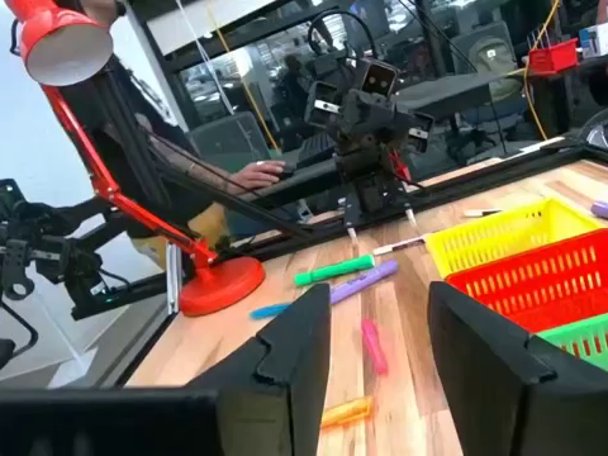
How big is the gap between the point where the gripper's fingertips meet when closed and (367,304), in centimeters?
39.6

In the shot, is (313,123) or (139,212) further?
(139,212)

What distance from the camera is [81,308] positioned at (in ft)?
2.815

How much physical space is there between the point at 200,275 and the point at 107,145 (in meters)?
0.293

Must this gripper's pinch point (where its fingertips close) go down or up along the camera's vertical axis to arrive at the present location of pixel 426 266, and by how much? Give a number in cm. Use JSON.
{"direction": "down", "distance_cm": 3.2}

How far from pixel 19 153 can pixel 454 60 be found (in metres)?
3.300

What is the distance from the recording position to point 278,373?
0.203 feet

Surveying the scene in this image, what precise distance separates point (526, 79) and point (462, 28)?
125.5cm

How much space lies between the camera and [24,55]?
0.591m

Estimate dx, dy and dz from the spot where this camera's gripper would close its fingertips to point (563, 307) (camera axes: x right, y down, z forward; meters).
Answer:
(0.212, 0.053, 0.239)

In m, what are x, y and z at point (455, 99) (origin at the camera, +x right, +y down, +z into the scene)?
(0.390, -0.330, 1.018)

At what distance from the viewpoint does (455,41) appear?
341.1 cm

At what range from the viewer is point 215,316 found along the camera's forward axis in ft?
2.068

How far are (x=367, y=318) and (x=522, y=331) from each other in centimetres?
40.1

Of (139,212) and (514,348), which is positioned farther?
(139,212)

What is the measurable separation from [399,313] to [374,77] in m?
0.315

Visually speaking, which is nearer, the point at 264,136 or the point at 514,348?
the point at 514,348

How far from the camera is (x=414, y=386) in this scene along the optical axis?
13.33 inches

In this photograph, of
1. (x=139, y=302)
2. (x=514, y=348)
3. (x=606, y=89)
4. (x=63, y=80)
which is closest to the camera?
(x=514, y=348)

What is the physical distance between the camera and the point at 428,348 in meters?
0.375

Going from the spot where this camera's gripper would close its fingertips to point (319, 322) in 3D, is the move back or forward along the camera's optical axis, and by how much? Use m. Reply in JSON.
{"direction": "back", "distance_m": 0.026}

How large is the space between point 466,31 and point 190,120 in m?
2.540

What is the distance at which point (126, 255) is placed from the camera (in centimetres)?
322.2

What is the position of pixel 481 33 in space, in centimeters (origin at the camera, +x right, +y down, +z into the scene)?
(152.2, -166.3, 335.1)

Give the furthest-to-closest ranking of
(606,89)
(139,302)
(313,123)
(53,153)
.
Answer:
(53,153) > (606,89) > (139,302) > (313,123)

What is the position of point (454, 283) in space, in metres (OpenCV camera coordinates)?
(0.137, 0.050, 0.360)

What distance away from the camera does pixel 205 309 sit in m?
0.646
